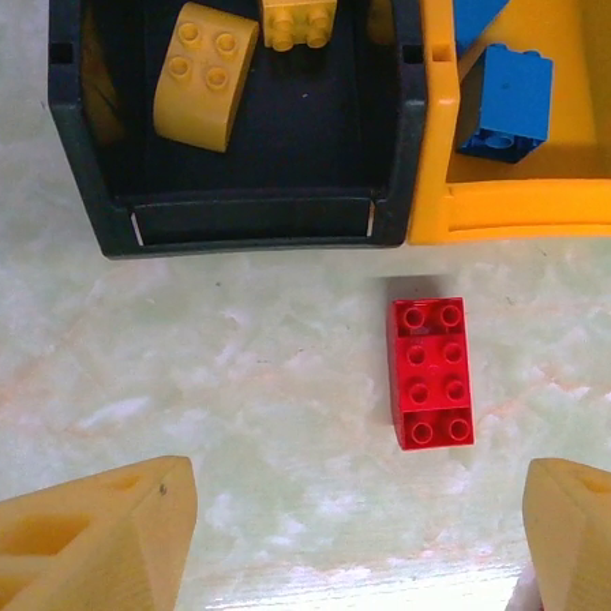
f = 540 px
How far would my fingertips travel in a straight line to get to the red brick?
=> 137 mm
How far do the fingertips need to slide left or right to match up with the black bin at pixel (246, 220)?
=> Left 45 mm
